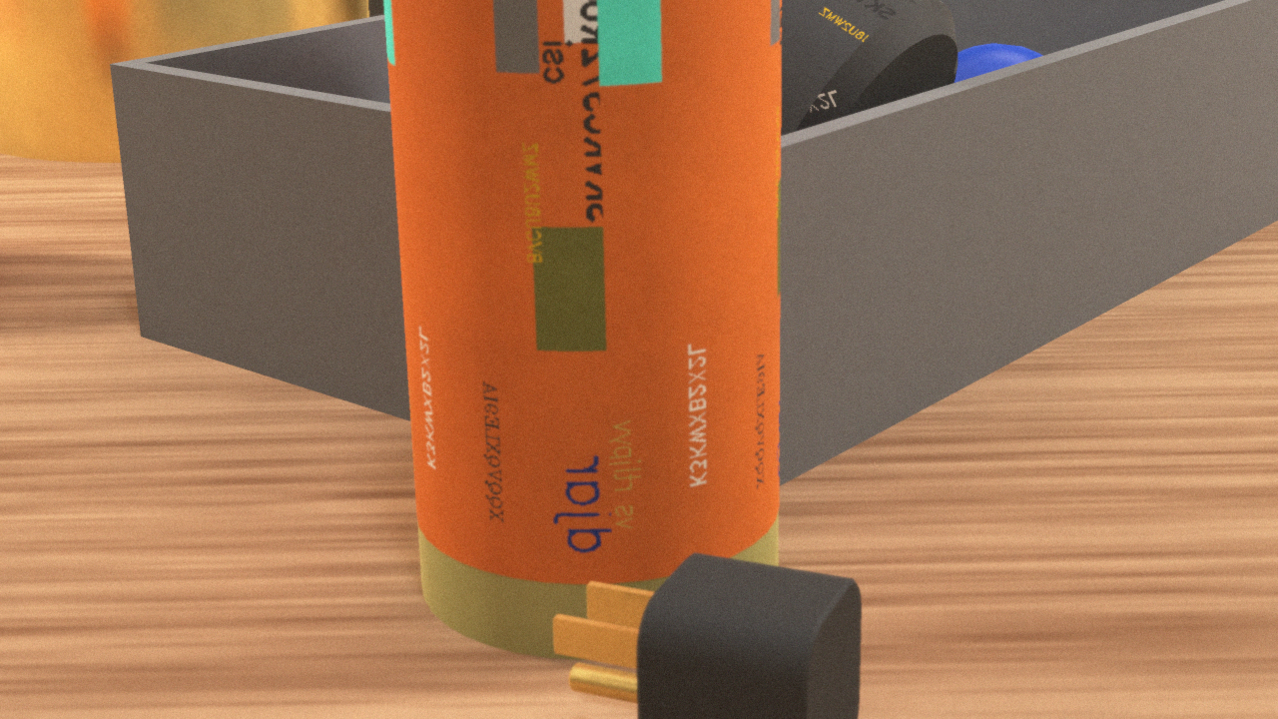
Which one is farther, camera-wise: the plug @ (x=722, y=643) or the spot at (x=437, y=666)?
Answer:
the spot at (x=437, y=666)
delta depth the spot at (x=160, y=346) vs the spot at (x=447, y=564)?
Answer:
about 163 mm
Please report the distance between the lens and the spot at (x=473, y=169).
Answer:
about 311 mm
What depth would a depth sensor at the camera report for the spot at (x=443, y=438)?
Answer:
about 335 mm
